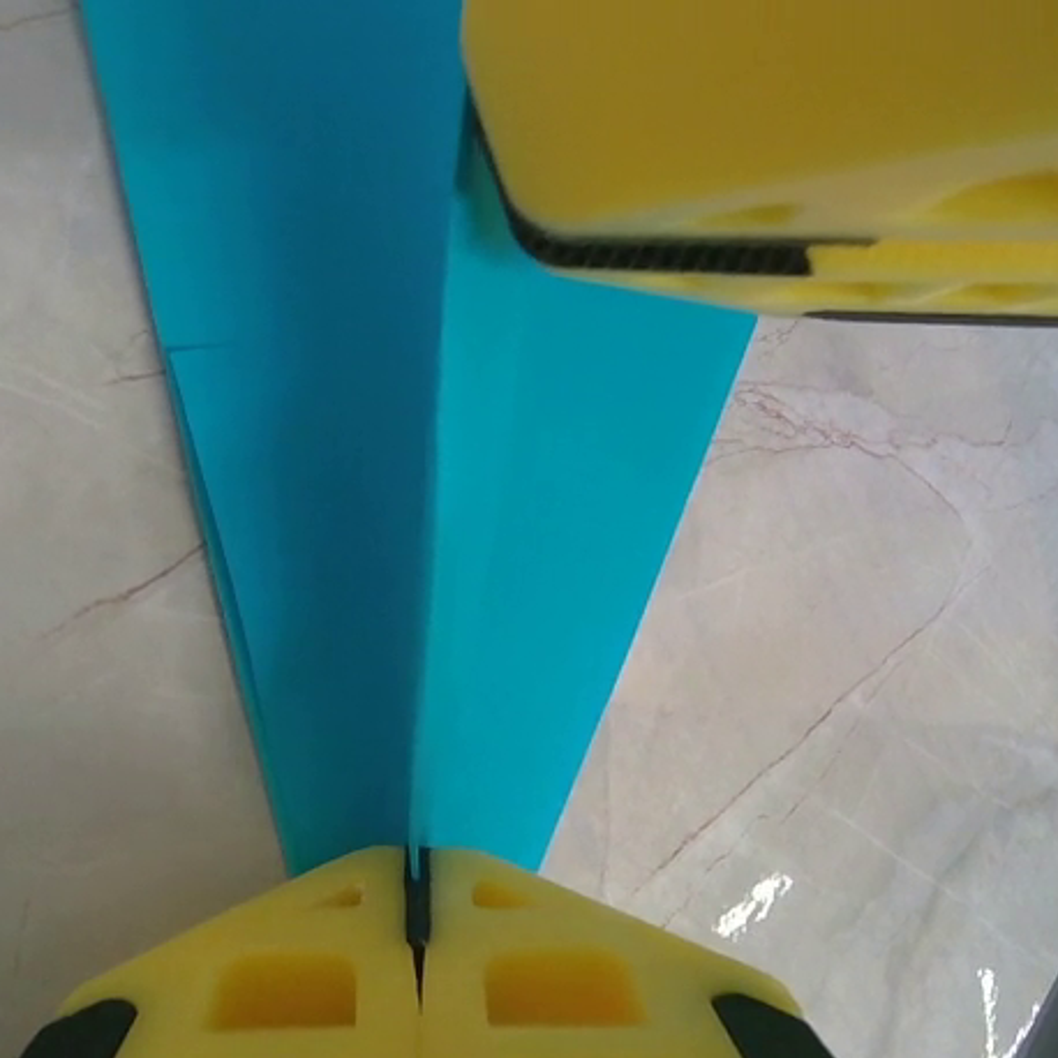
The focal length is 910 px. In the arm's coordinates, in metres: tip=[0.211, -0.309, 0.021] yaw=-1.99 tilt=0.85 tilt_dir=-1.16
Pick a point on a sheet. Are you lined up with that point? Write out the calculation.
Sheet: pixel (356, 463)
Spot straight below the gripper: (387, 890)
Error right in the image: about -0.011 m
Error up in the image: about 0.043 m
Image right, in the arm's axes = (cos(yaw), sin(yaw)) = (cos(-1.99), sin(-1.99)) = (-0.407, -0.913)
Image up, in the arm's axes = (-sin(yaw), cos(yaw)) = (0.913, -0.407)
Move = error right * image right + error up * image up = -0.011 * (-0.407, -0.913) + 0.043 * (0.913, -0.407) = (0.044, -0.007) m
New position = tip + move = (0.211, -0.309) + (0.044, -0.007) = (0.255, -0.316) m
Length of the move = sqrt(0.044^2 + (-0.007)^2) = 0.045 m
Lined up (within 0.02 m)? 0.045 >= 0.02, so no
